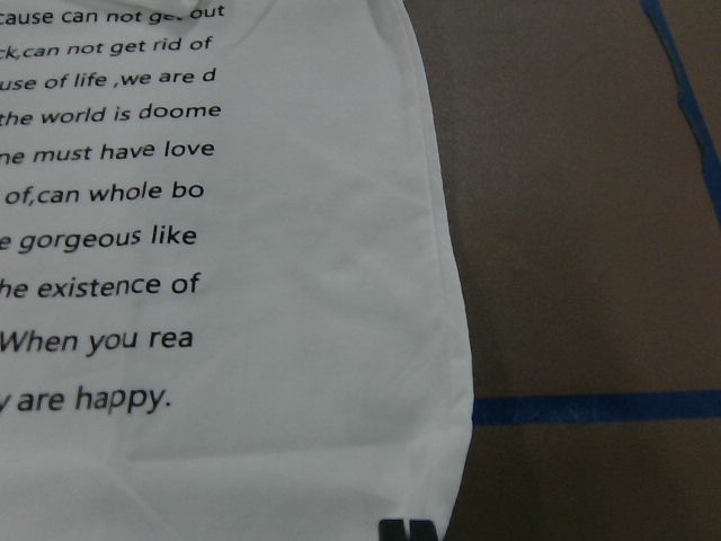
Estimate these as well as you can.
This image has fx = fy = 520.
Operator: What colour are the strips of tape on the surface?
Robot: Blue
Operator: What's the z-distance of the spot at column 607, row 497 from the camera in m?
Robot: approx. 0.176 meters
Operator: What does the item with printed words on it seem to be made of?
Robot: Fabric
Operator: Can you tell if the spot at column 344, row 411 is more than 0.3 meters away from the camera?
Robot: no
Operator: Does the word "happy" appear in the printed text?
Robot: Yes, in the bottom line
